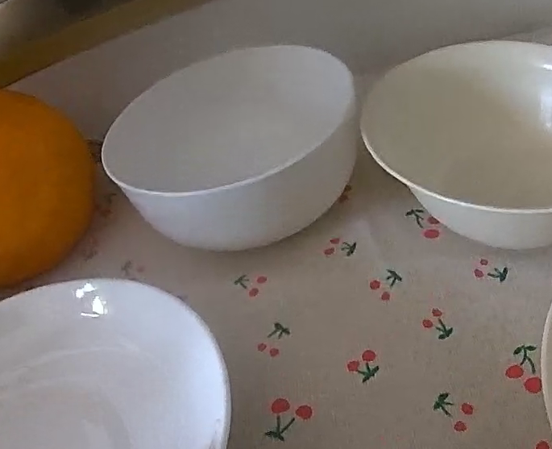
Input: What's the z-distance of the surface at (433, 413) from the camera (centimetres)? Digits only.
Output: 17.7
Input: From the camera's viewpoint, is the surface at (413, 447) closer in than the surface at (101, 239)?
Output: Yes.
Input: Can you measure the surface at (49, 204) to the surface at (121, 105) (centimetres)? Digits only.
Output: 10.7
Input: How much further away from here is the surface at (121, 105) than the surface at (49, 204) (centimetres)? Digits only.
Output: 8.8
